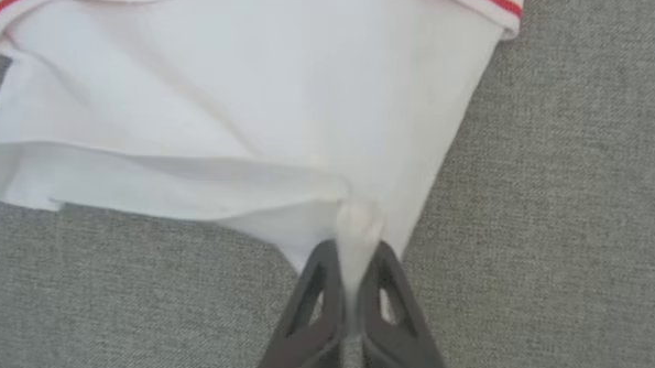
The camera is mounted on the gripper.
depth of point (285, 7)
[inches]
5.5 in.

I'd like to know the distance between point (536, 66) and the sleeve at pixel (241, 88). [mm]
80 mm.

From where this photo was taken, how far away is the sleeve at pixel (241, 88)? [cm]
14.0 cm.

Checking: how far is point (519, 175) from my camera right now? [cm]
14.1 cm.

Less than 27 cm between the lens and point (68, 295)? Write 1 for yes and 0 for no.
1

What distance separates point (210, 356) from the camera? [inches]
5.9 in.

